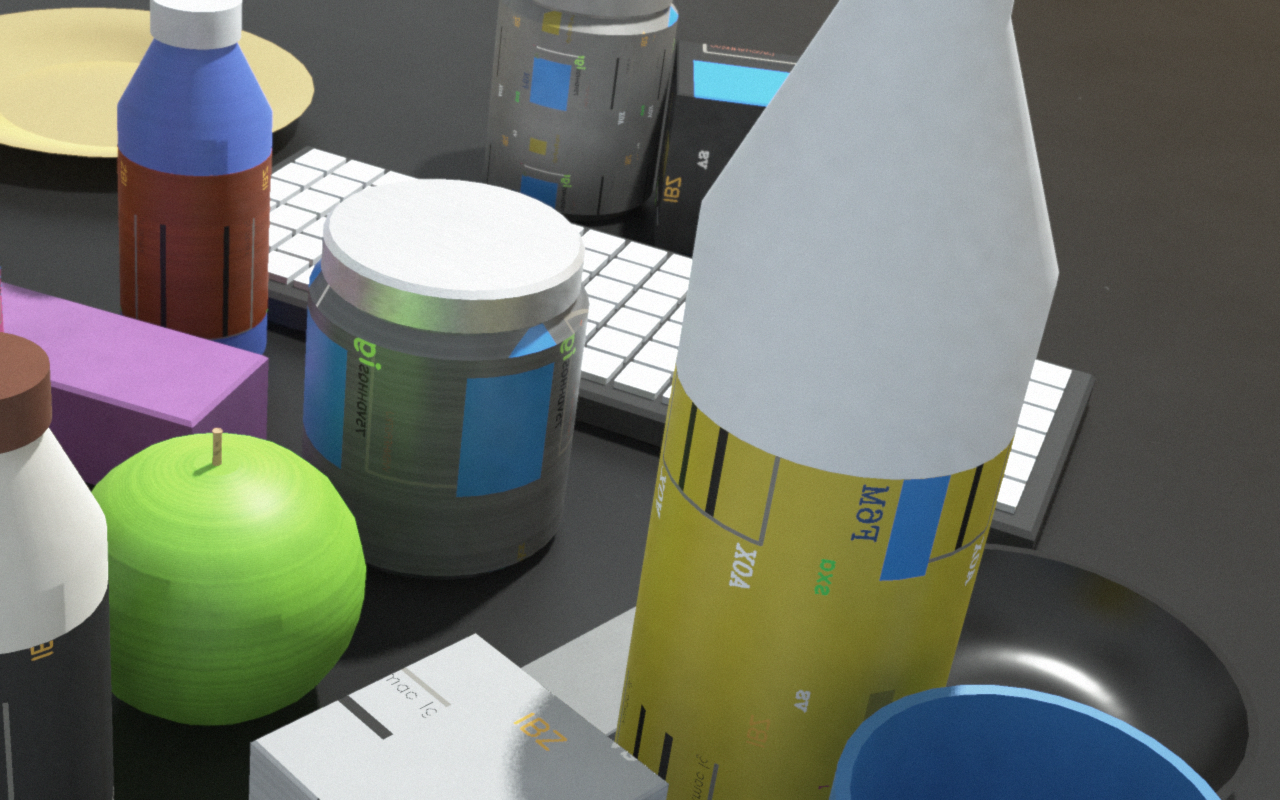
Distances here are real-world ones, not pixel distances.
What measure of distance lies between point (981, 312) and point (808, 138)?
48 mm

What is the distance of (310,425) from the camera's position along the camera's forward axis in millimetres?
557

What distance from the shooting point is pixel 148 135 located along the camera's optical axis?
60.4 centimetres

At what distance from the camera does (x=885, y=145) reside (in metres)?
0.343

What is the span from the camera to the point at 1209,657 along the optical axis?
53.9cm

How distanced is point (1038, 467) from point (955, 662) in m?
0.114

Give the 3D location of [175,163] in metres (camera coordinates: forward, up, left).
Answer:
(0.607, 0.080, 0.156)

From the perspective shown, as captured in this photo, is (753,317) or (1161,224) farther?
(1161,224)

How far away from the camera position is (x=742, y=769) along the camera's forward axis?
40.7 centimetres

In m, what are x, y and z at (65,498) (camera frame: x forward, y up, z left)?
(0.389, -0.021, 0.124)

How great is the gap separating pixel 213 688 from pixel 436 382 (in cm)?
11.1

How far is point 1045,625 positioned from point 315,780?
284 mm

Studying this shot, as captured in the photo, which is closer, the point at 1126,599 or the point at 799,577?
the point at 799,577

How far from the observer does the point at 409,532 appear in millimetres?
548

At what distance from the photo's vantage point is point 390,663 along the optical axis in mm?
528

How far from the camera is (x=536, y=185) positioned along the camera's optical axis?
2.598 ft

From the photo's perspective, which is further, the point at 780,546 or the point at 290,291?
the point at 290,291
